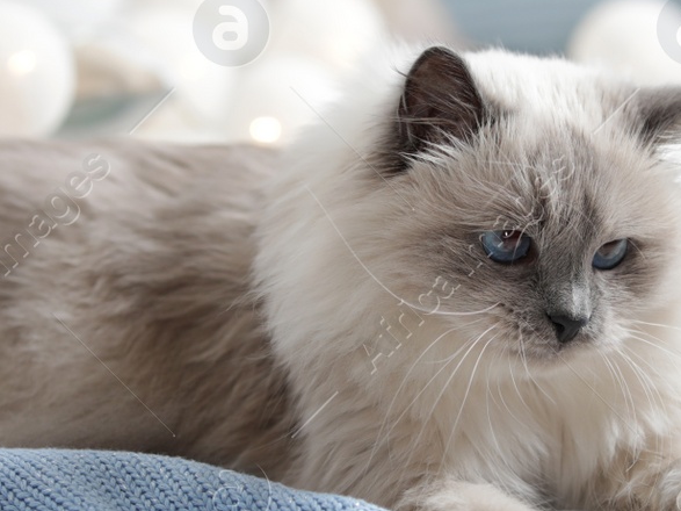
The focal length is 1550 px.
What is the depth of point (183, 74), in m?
2.299
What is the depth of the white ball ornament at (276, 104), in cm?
201.0
